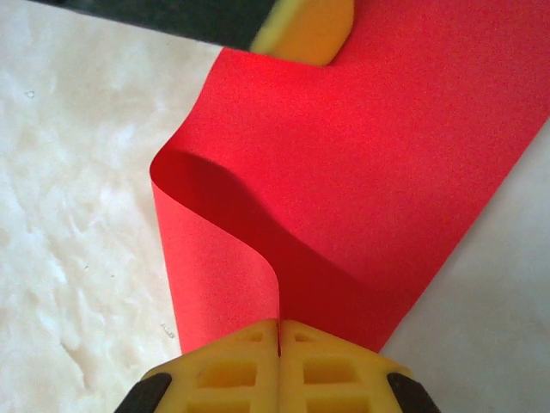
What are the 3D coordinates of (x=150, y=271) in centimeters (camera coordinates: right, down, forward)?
(-4.9, 2.4, 13.3)

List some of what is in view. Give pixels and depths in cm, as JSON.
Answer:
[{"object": "paper", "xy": [395, 146], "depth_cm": 9.6}]

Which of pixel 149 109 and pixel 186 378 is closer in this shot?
pixel 186 378

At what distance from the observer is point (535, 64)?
0.083 m

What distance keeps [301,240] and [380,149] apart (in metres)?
0.036

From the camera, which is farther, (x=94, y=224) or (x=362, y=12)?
(x=94, y=224)

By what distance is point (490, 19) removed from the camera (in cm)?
8.8

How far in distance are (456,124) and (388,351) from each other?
66 millimetres

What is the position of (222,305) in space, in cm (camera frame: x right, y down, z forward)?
(-1.8, 3.2, 11.5)

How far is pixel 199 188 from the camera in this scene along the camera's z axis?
0.123 m

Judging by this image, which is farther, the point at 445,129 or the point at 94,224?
the point at 94,224

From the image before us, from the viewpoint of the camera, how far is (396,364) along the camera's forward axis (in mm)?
67

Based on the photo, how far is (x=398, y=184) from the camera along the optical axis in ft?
0.313

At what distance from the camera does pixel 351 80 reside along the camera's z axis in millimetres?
101

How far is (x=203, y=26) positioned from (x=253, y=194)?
5.6 centimetres

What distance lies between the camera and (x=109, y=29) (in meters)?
0.147

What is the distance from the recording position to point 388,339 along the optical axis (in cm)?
9.6

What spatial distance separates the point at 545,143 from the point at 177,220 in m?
0.114
